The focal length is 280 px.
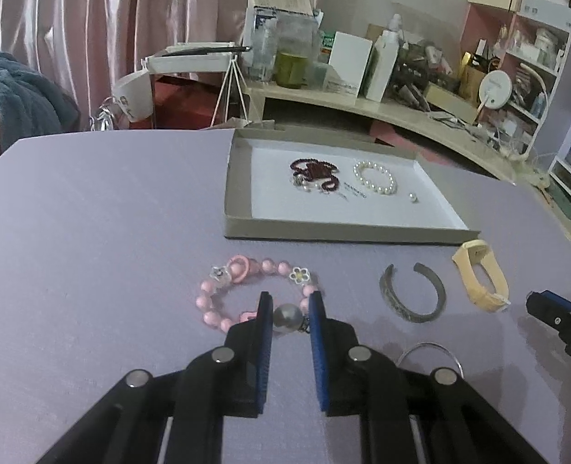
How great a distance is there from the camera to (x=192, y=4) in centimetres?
67.7

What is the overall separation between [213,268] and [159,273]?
0.154ft

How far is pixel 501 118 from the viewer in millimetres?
811

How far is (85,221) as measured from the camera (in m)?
0.239

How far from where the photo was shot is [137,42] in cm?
71.5

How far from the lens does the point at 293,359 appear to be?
0.596 feet

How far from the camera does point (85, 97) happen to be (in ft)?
2.631

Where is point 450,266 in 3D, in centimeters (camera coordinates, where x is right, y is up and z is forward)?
(18.4, -3.9, 27.4)

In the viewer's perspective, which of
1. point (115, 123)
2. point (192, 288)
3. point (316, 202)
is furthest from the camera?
point (115, 123)

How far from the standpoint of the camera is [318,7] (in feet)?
2.481

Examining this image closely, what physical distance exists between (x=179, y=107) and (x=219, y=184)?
468 mm

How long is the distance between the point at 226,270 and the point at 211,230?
5.7cm

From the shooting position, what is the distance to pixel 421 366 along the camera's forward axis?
0.186 m

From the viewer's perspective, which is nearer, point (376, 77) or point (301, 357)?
point (301, 357)

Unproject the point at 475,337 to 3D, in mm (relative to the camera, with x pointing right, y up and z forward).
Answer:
(179, -100, 209)

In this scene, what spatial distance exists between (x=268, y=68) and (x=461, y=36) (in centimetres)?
98.6

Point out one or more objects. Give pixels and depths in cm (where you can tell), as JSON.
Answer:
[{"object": "thin silver bangle", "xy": [430, 348]}, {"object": "pink bead bracelet", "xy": [246, 291]}, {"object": "cream watch band", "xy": [483, 274]}, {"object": "grey pearl bead", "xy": [285, 317], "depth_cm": 12.4}, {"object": "purple table", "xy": [86, 231], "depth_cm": 23.0}, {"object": "open grey cuff", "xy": [414, 297], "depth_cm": 23.6}]

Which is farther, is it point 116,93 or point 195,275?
point 116,93
